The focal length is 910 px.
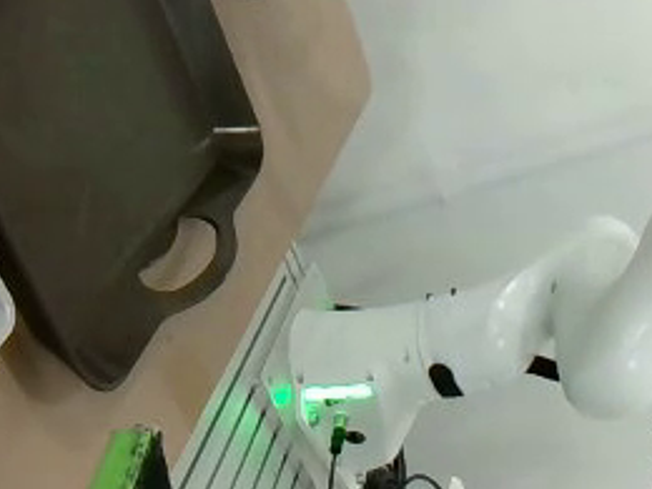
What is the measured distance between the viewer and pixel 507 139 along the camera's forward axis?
1805 millimetres

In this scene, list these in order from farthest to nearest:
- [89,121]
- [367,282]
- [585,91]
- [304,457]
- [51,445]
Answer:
[367,282] > [585,91] > [304,457] > [89,121] > [51,445]

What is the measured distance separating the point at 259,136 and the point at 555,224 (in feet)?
4.431

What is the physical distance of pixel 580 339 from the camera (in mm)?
876

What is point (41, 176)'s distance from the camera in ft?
1.407

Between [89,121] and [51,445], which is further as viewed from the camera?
[89,121]

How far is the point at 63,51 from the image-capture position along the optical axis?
467 millimetres

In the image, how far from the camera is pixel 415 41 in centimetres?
174.3

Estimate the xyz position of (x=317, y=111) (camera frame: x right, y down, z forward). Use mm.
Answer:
(-9, -122, 834)

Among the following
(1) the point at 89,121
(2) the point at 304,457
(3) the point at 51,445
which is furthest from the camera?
(2) the point at 304,457

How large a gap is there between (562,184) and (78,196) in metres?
1.509

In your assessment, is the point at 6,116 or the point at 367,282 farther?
the point at 367,282

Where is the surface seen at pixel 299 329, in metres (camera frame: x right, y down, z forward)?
(-0.031, 0.098, 1.040)

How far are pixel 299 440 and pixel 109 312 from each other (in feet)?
1.919

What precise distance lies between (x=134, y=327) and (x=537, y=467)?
180.2 cm

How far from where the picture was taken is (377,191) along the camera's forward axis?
6.251 ft

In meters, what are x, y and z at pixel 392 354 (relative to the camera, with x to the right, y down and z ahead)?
(0.072, 0.121, 0.986)

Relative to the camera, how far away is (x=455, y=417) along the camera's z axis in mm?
2044

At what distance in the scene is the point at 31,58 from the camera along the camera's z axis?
437 mm

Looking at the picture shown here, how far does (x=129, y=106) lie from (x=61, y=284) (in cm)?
13.9

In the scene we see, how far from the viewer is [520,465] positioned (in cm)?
207.9

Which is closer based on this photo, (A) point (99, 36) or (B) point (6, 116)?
(B) point (6, 116)

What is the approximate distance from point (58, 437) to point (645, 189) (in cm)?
162.2
